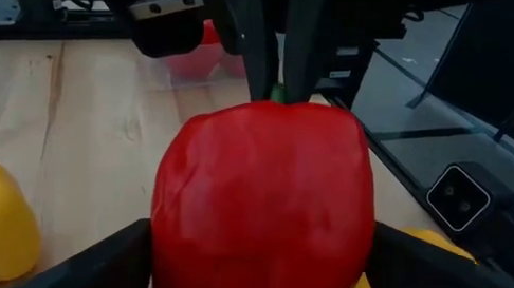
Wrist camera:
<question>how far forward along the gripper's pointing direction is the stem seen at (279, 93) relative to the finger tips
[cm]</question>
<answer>The along-axis distance from the fingertips to the stem seen at (279, 93) works out to 3.7 centimeters.</answer>
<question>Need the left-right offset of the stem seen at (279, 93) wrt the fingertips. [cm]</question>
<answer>The TCP must translate sideways to align with the stem seen at (279, 93), by 0.8 centimeters right.</answer>
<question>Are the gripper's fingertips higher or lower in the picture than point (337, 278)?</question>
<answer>The gripper's fingertips are higher in the picture.</answer>
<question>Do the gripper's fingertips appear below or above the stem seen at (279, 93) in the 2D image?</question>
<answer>In the 2D image, the gripper's fingertips are below the stem seen at (279, 93).</answer>
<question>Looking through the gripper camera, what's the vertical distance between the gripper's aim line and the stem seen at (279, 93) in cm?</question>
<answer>To bring the jaws onto the stem seen at (279, 93) vertically in the wrist view, the gripper should travel 4.1 centimeters up.</answer>
